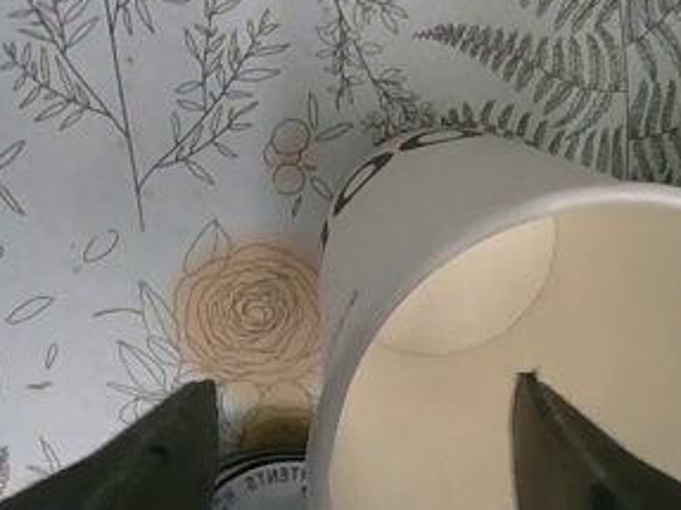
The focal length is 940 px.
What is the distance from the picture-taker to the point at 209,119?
0.23 meters

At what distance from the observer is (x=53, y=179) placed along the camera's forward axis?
0.23 meters

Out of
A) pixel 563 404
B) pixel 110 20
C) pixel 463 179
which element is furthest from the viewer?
pixel 110 20

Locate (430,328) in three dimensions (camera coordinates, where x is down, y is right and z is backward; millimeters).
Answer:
(20, 25, -254)

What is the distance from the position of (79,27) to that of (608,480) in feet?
0.55

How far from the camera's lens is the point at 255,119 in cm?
23.0

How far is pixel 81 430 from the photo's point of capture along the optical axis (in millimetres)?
251

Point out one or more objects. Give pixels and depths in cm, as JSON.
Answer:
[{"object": "white paper cup", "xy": [658, 345], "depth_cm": 18.9}]

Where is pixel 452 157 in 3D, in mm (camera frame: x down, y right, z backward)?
(-20, 23, -188)

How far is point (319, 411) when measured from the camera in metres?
0.13

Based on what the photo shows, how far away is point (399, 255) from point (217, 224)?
105mm

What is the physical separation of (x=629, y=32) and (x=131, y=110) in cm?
12.5

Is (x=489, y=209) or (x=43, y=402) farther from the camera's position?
(x=43, y=402)

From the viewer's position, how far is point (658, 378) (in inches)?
7.40

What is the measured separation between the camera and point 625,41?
0.772 feet

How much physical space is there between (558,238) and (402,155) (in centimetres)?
5.5

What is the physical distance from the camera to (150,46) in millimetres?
221

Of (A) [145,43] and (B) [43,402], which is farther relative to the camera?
(B) [43,402]
